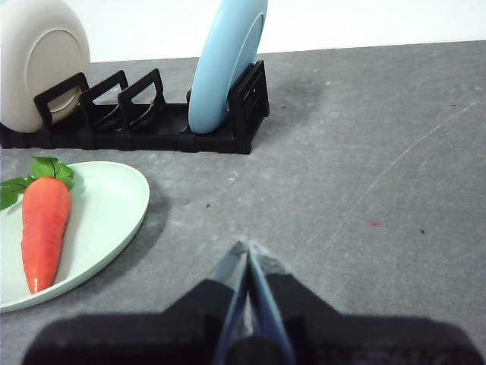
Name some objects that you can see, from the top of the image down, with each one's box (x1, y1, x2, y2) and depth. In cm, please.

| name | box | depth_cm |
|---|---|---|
| blue plate | [188, 0, 267, 134] | 33.2 |
| white plate | [1, 0, 90, 132] | 43.7 |
| black dish rack | [0, 61, 270, 154] | 49.4 |
| orange toy carrot | [1, 157, 73, 294] | 32.9 |
| white plate | [0, 162, 150, 313] | 36.2 |

